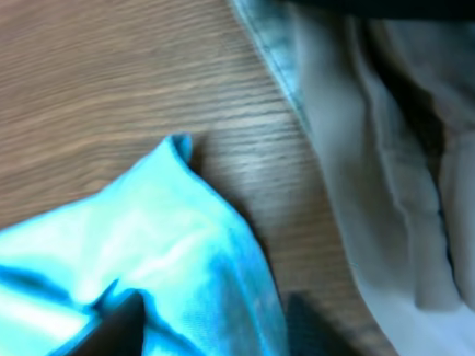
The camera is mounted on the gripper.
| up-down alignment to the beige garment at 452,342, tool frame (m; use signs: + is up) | -0.020 |
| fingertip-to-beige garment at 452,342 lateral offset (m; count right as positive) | +0.074 |
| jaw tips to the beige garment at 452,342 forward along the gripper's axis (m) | 0.006 |
